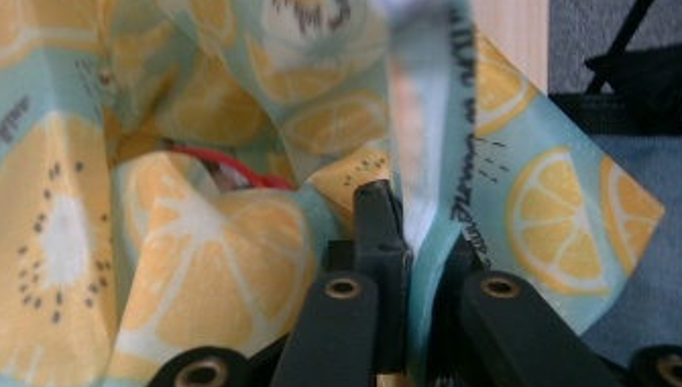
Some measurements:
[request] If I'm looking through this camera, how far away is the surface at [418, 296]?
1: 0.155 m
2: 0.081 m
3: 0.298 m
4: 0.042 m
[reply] 2
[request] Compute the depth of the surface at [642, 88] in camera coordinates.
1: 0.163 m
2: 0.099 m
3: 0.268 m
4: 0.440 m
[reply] 3
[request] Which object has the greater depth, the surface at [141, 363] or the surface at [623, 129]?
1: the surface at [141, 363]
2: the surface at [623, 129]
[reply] 2
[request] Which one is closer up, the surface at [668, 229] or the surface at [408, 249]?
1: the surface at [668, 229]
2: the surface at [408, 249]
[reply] 2
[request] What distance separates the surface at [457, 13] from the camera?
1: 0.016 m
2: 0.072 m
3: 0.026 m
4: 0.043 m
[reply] 2
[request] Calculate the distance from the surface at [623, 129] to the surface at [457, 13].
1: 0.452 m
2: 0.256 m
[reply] 2
